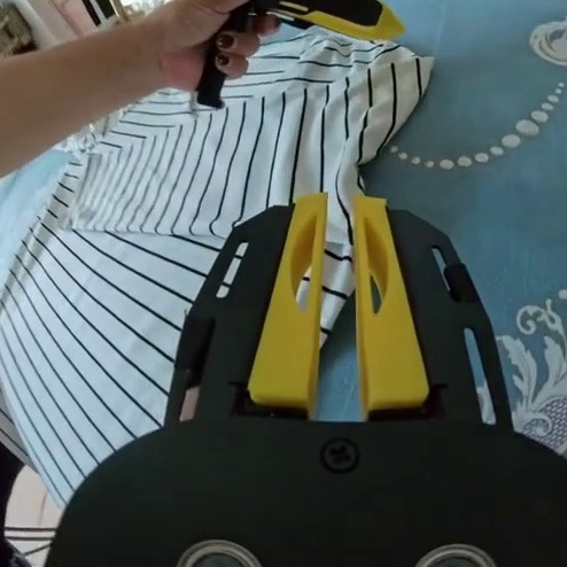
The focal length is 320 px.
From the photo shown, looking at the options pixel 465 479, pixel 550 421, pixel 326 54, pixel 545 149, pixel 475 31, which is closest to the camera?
pixel 465 479

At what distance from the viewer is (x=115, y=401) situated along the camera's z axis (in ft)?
1.219

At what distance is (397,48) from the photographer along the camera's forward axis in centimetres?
36.7

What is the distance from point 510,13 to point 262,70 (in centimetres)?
47.1

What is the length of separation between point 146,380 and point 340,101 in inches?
17.18

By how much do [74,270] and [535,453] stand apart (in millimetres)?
628

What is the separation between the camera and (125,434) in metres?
0.347

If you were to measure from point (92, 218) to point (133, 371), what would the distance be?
13.06 inches

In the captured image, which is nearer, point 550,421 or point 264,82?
point 550,421

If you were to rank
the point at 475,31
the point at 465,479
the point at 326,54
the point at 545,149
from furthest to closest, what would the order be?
the point at 326,54, the point at 475,31, the point at 545,149, the point at 465,479

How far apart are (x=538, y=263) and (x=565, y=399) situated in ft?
0.393

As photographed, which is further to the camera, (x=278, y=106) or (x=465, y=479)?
(x=278, y=106)

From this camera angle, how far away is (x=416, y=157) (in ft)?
1.045

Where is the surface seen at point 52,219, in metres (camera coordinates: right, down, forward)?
(-0.530, -0.112, 0.636)

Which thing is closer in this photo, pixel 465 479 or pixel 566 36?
pixel 465 479

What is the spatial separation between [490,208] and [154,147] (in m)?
0.563

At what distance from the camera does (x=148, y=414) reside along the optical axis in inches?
13.50

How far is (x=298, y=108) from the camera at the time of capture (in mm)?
428

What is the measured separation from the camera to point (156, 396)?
1.137 feet

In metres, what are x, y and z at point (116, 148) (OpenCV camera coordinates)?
(-0.378, -0.271, 0.627)

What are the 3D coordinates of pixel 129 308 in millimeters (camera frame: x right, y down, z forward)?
(-206, 39, 418)

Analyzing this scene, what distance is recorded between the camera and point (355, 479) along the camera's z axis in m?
0.049

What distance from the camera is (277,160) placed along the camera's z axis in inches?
15.79
